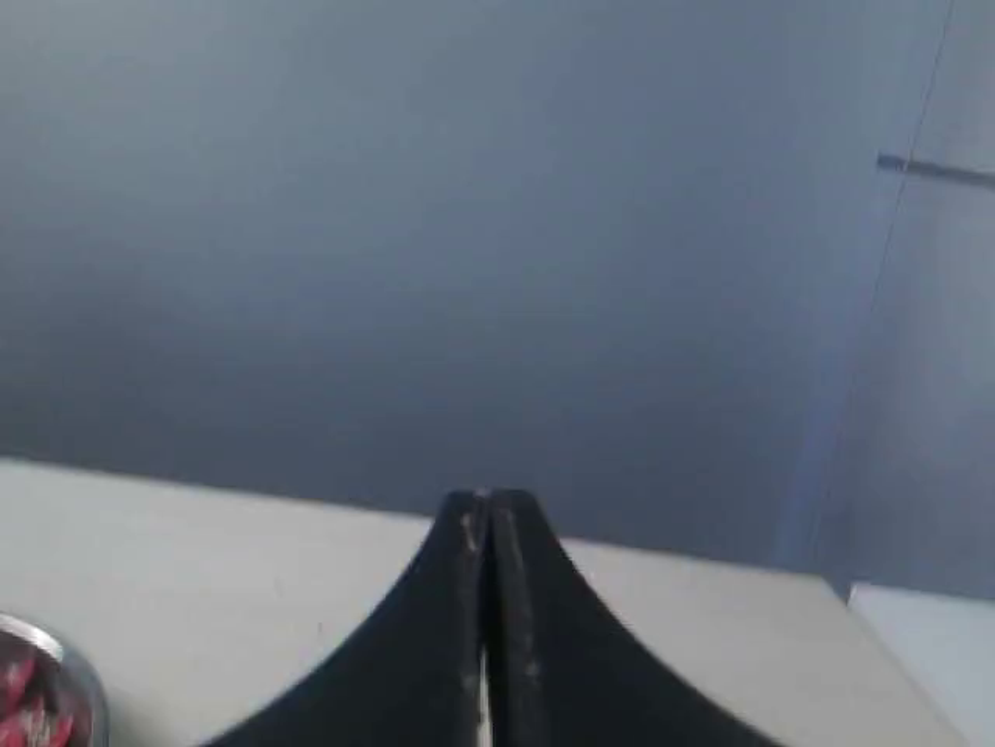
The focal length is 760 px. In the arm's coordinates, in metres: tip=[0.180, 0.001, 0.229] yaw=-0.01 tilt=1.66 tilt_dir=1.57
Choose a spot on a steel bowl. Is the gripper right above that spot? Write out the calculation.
Steel bowl: pixel (70, 683)
Where the gripper would land: below the image
Error right in the image ≈ -0.185 m
Error up in the image ≈ 0.232 m
Image right, in the arm's axes = (cos(yaw), sin(yaw)) = (cos(-0.01), sin(-0.01)) = (1.000, -0.010)
Image up, in the arm's axes = (-sin(yaw), cos(yaw)) = (0.010, 1.000)
Move = error right × image right + error up × image up = -0.185 × (1.000, -0.010) + 0.232 × (0.010, 1.000) = (-0.183, 0.234) m
Goal = tip + move = (0.180, 0.001) + (-0.183, 0.234) = (-0.003, 0.235) m
Length of the move = √((-0.183)² + 0.234²) = 0.297 m
Lined up (within 0.02 m)? 0.297 ≥ 0.02, so no
